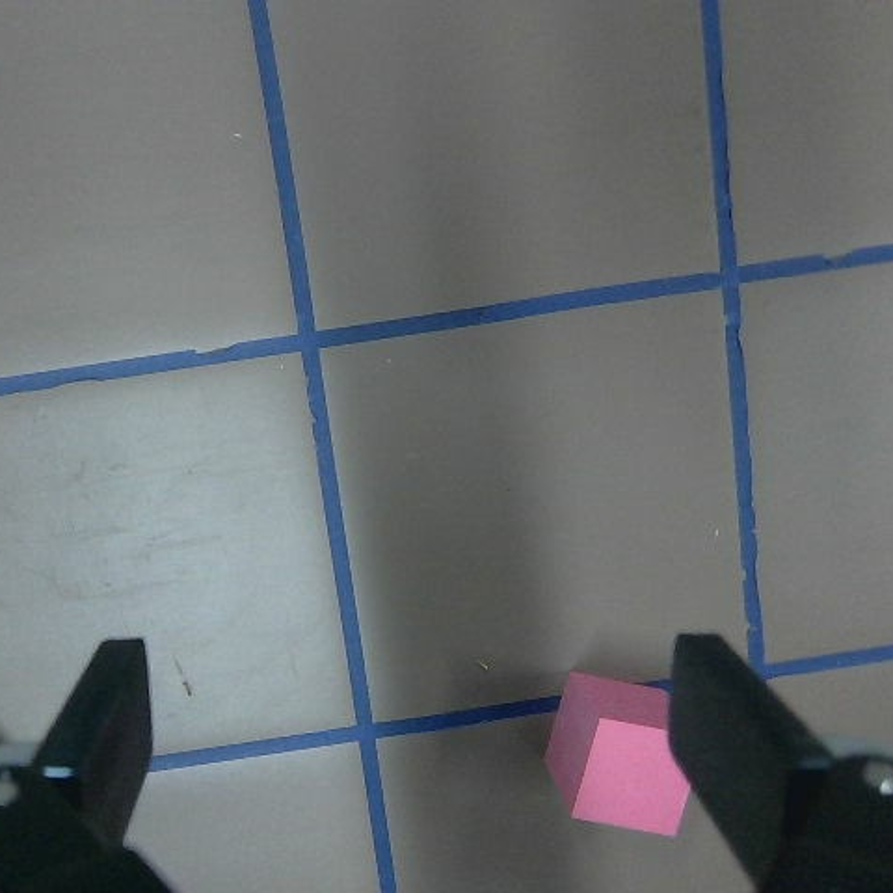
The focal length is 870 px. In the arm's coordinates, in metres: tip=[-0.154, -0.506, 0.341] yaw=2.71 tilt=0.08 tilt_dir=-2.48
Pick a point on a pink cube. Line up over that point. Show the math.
Pink cube: pixel (614, 771)
Spot straight below the gripper: (358, 433)
Offset right in the picture ≈ 0.134 m
Offset up in the picture ≈ -0.181 m
Picture right, in the arm's axes = (cos(yaw), sin(yaw)) = (cos(2.71), sin(2.71)) = (-0.908, 0.418)
Picture up, in the arm's axes = (-sin(yaw), cos(yaw)) = (-0.418, -0.908)
Move = offset right × picture right + offset up × picture up = 0.134 × (-0.908, 0.418) + (-0.181) × (-0.418, -0.908) = (-0.046, 0.220) m
Target = tip + move = (-0.154, -0.506) + (-0.046, 0.220) = (-0.200, -0.286) m
Distance to move = √((-0.046)² + 0.220²) = 0.225 m
Lined up to begin with (within 0.02 m)? 0.225 ≥ 0.02, so no
